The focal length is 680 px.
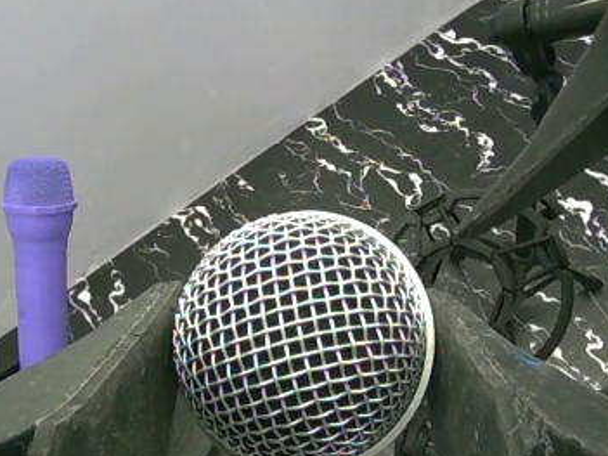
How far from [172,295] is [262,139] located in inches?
31.26

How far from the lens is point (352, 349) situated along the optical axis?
12.0cm

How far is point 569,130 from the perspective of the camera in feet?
0.699

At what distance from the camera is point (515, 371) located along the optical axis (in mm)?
97

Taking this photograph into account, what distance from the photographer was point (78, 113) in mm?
724

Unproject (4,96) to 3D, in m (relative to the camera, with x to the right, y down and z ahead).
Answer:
(-0.293, -0.129, 0.662)

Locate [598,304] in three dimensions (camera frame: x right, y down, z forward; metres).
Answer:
(0.308, 0.080, 0.705)

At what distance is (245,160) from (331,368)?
814mm

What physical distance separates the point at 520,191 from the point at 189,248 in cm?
65.2

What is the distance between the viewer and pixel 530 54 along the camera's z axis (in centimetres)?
45.2

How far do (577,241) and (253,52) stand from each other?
1.444 ft

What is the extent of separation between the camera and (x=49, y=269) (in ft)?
1.552

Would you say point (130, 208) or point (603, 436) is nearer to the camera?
point (603, 436)

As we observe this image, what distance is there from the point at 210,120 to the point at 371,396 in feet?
2.467

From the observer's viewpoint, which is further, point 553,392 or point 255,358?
point 255,358

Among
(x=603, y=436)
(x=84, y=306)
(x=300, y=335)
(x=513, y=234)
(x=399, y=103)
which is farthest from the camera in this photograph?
(x=399, y=103)

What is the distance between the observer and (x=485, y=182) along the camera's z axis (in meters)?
0.825

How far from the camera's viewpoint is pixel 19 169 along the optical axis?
45.6 cm

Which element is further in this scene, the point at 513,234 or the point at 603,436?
the point at 513,234

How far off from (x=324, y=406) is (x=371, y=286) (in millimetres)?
23

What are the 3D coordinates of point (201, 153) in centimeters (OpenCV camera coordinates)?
(-13.0, -9.5, 86.5)

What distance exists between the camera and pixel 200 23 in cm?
75.7

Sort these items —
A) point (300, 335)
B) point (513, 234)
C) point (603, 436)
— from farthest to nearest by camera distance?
1. point (513, 234)
2. point (300, 335)
3. point (603, 436)
